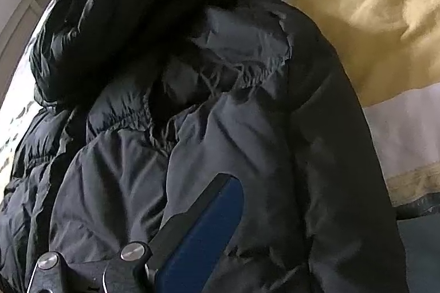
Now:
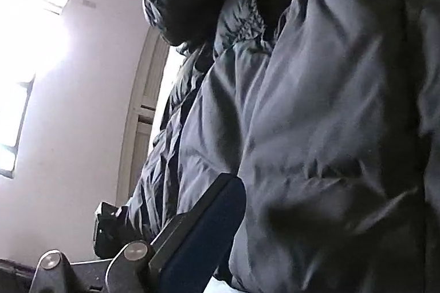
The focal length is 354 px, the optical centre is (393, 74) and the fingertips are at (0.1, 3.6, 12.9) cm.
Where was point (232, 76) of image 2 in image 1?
[118, 159]
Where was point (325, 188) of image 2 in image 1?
[244, 263]
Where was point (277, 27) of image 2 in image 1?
[165, 128]
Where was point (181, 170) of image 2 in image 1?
[55, 228]
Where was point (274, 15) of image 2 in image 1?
[160, 114]
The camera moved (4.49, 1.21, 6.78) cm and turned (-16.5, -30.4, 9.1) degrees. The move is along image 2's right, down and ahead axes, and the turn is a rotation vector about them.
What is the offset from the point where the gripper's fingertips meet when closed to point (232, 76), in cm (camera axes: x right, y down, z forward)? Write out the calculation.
In image 1: (118, 159)
Lens distortion: too large to triangulate
Depth ≈ 23.8 cm
Right of the camera ≈ -11.7 cm
Down from the camera ≈ 0.1 cm
Offset = (right, down, depth) − fingertips = (-11.7, 0.1, 23.8) − (0.1, 3.6, 12.9) = (-11.8, -3.5, 10.9) cm
Would the fingertips close on that exact spot? no
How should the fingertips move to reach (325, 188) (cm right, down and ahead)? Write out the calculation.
In image 1: (244, 263)
Lens distortion: too large to triangulate
Depth ≈ 9.7 cm
Right of the camera ≈ -1.9 cm
Down from the camera ≈ 3.3 cm
Offset = (right, down, depth) − fingertips = (-1.9, 3.3, 9.7) − (0.1, 3.6, 12.9) = (-2.0, -0.3, -3.2) cm
Would the fingertips close on that exact spot? maybe
